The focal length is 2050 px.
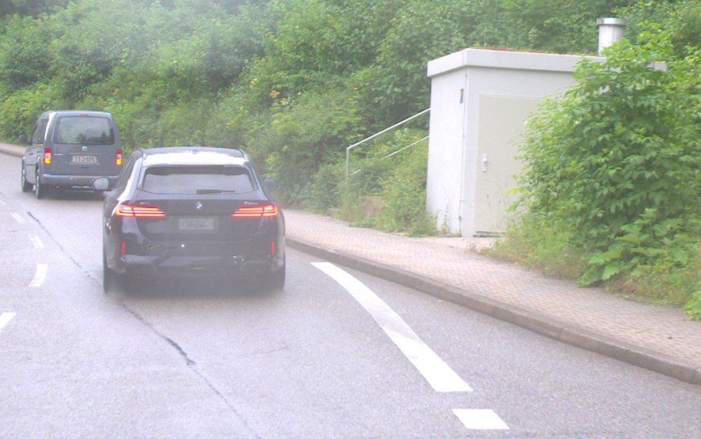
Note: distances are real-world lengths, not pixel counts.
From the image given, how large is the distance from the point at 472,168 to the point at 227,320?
12500 mm

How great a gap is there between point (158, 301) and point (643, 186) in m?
5.22

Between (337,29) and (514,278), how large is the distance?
21.6m

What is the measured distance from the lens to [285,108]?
43.7 meters

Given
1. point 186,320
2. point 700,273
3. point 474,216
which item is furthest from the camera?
point 474,216

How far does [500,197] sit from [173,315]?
1089 cm

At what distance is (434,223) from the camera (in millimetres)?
30453

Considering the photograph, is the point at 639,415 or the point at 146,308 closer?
the point at 639,415

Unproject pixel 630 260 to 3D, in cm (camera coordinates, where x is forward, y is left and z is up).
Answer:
(2105, -288, -41)

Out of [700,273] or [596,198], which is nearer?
[700,273]

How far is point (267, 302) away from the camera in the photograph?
20.3 meters

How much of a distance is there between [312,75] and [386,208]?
9.76 meters

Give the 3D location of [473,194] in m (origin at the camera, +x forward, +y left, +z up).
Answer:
(30.52, -1.83, 0.37)

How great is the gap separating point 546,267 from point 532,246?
1867 millimetres

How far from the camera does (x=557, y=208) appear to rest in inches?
1004

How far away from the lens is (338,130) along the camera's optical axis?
38.5 m

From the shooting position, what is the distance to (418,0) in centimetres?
4003

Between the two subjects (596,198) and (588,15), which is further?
(588,15)

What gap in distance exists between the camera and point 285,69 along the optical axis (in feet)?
144

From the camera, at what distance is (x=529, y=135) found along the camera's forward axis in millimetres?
30210

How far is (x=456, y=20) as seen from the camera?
38.5 meters

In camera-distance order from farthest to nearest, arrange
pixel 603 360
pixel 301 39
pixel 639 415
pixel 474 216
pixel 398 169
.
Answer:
pixel 301 39 → pixel 398 169 → pixel 474 216 → pixel 603 360 → pixel 639 415

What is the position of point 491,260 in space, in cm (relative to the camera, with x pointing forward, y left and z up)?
(2430, -168, -49)
